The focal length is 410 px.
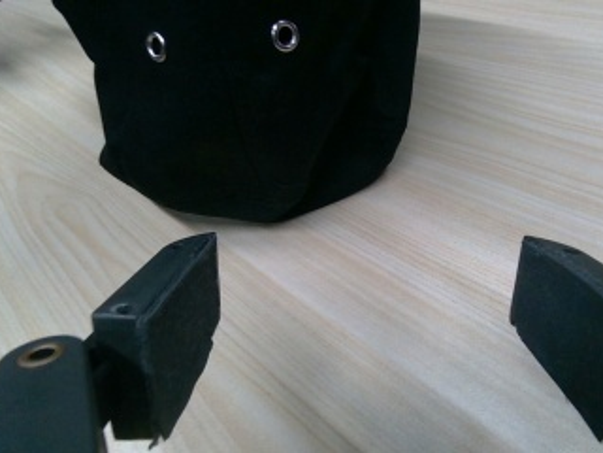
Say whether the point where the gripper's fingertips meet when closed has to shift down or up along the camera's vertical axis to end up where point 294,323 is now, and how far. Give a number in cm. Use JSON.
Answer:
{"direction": "down", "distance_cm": 2.9}

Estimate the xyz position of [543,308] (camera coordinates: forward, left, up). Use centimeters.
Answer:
(8.3, -5.1, -1.7)

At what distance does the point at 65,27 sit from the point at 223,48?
420 mm

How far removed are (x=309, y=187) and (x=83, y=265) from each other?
0.108 metres

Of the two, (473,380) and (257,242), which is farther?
(257,242)

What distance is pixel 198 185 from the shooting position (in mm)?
167

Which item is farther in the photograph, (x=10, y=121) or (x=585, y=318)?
(x=10, y=121)

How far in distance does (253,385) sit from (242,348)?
0.049ft

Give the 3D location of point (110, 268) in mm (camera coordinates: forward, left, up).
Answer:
(185, 84, -19)

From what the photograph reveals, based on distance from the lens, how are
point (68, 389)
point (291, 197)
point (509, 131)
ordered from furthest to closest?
point (509, 131) > point (291, 197) > point (68, 389)

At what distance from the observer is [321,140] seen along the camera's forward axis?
0.157 meters

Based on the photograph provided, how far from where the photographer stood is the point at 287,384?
0.135 metres

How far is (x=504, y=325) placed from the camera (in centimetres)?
13.6

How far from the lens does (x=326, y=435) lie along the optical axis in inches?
4.81

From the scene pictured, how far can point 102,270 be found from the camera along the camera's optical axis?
0.608 feet

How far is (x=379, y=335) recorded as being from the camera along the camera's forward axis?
14.2 cm

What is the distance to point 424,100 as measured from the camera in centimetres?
24.1

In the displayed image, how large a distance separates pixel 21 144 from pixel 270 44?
0.232 m

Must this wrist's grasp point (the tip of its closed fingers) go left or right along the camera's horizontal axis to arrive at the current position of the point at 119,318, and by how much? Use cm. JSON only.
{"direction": "left", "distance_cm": 4.3}

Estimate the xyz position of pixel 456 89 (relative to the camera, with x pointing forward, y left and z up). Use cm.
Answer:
(24.4, -9.5, 8.4)

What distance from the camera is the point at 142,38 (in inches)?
5.09

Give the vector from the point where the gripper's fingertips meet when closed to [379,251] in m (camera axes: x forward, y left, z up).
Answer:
(0.055, -0.017, -0.004)

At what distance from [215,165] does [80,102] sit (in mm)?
212

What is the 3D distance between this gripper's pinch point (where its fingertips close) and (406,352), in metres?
0.047

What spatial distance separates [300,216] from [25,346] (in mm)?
133

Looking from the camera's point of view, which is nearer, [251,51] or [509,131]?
[251,51]

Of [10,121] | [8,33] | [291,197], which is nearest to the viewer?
[291,197]
